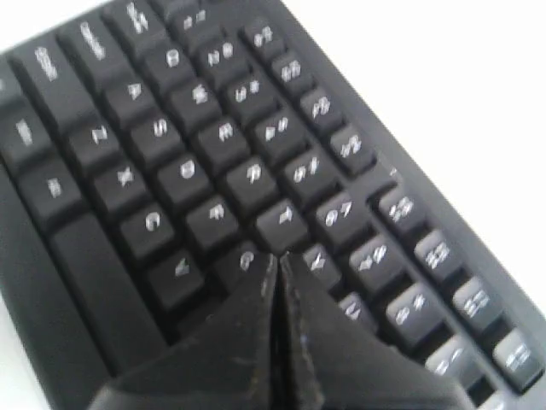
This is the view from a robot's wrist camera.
Estimate the left/right move needed to align the gripper with the keyboard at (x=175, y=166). Answer in cm. Format: JSON Count right as positive. Answer: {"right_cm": -3.5}
up or down in the picture so the gripper points at the keyboard
Format: JSON Answer: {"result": "up"}
Along the gripper's pointing direction, how far is the fingertip plane from the keyboard, in cm? Format: JSON Answer: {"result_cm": 4.1}
